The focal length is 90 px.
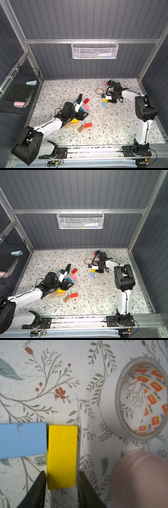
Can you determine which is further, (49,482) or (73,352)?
(73,352)

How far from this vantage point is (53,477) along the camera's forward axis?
0.090m

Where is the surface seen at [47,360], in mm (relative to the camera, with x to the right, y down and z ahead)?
(-40, -64, 95)

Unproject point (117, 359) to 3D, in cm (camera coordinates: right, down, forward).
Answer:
(4.3, -8.2, 13.9)

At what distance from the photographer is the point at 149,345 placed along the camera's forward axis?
0.167 m

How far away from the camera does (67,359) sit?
106mm

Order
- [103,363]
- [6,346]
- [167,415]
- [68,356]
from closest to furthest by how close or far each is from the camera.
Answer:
1. [6,346]
2. [68,356]
3. [103,363]
4. [167,415]

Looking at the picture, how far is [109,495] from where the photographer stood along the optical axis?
0.146 meters

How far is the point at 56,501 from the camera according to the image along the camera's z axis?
0.108 meters

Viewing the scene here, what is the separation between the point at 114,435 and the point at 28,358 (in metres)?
0.138

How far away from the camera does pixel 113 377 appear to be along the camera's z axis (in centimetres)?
11.7

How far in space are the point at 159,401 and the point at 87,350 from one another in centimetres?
11.7

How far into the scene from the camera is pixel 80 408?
11.7 centimetres

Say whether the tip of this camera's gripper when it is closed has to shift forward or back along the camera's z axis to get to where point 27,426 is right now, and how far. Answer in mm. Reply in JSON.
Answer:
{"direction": "back", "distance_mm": 17}

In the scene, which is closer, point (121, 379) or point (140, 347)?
point (121, 379)

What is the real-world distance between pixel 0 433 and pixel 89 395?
0.337ft

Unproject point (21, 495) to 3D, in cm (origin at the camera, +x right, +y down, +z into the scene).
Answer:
(-6.7, 7.1, 8.9)

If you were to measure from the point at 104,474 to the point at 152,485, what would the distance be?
0.158 ft

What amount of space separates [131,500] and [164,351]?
0.211 metres

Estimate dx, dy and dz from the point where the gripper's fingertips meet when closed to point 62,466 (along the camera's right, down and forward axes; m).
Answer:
(0.000, -0.009, 0.001)

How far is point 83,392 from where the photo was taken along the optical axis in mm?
118

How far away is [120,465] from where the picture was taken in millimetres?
144

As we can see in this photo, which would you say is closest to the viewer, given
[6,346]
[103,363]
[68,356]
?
[6,346]

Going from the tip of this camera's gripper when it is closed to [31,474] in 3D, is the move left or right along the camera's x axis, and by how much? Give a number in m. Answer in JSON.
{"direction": "left", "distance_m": 0.035}

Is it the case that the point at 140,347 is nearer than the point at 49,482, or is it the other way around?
the point at 49,482

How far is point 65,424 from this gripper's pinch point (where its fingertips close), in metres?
0.051

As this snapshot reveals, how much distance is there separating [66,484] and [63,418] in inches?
2.59
